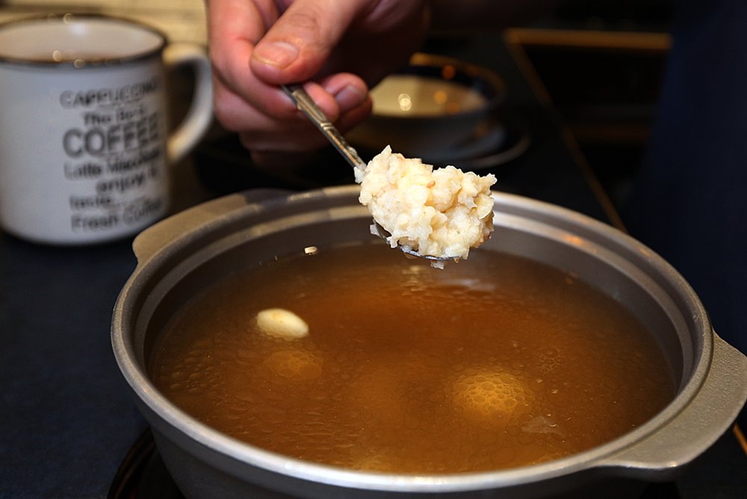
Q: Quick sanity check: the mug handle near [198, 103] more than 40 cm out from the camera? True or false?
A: True.
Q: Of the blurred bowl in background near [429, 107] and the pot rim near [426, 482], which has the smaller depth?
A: The pot rim.
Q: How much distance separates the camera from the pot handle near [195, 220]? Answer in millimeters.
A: Approx. 527 mm.
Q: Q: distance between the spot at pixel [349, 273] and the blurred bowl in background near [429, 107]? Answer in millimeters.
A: Approx. 290 mm.
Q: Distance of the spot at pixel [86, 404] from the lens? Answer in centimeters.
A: Approx. 52.5 cm.
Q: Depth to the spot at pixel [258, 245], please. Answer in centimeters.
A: Approx. 54.9 cm.
